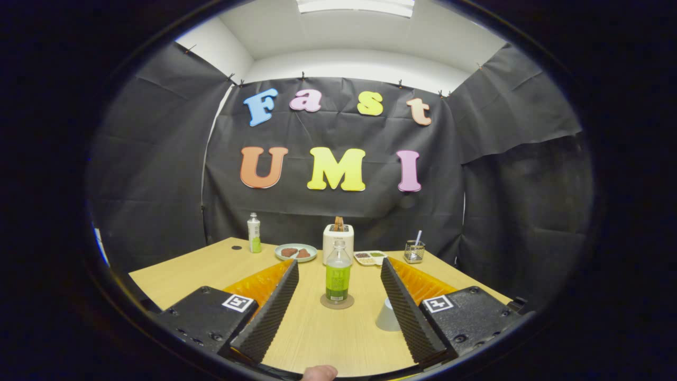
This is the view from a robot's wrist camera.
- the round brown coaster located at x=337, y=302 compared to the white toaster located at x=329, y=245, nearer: The round brown coaster
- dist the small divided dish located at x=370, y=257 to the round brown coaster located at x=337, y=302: 37 centimeters
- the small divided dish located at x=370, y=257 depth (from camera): 70 centimeters
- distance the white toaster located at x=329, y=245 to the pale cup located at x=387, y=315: 41 centimeters
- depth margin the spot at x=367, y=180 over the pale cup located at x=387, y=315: 72 centimeters
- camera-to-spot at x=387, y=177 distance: 95 centimeters
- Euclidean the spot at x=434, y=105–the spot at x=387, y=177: 81 centimeters
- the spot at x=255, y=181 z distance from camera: 89 centimeters
